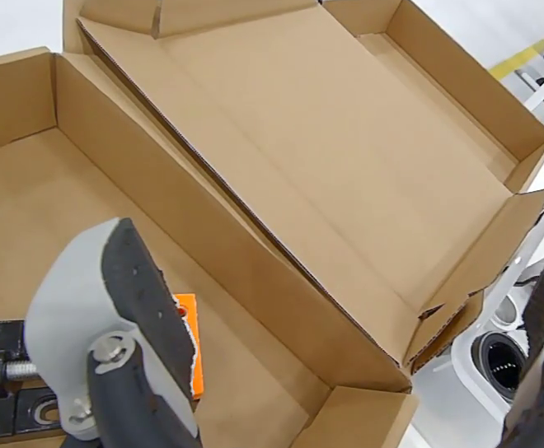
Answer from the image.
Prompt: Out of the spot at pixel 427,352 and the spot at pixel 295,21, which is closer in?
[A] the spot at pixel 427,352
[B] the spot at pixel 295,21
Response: [A]

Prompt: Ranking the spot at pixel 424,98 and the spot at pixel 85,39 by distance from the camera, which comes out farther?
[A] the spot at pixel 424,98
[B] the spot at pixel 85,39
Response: [A]

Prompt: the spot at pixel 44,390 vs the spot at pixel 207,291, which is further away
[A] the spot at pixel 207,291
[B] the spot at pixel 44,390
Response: [A]

